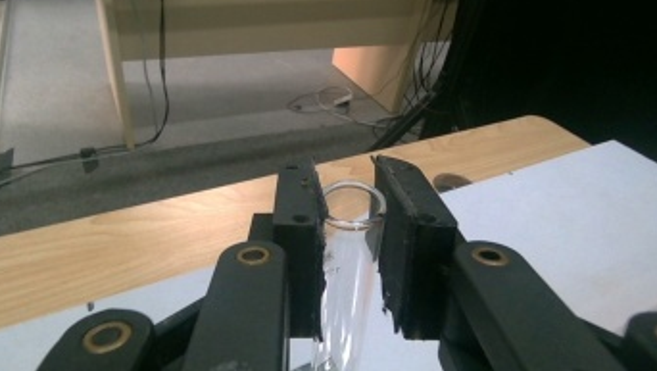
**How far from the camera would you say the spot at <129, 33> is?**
Roughly 1.27 meters

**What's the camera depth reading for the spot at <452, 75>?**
Roughly 1.46 meters

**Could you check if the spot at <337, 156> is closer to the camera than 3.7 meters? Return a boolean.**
True

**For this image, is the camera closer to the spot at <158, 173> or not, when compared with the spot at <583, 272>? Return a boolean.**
False

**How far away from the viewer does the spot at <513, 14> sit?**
Roughly 1.32 meters

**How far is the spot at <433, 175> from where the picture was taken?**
Roughly 0.45 meters

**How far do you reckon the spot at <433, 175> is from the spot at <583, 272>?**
Roughly 0.16 meters

